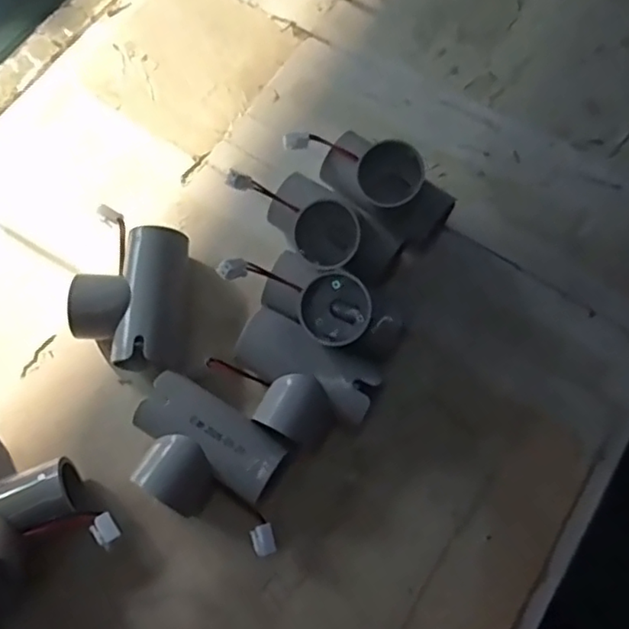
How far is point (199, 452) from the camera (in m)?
0.285
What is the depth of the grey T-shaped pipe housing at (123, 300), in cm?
32.8
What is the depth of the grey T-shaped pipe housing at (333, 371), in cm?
31.3
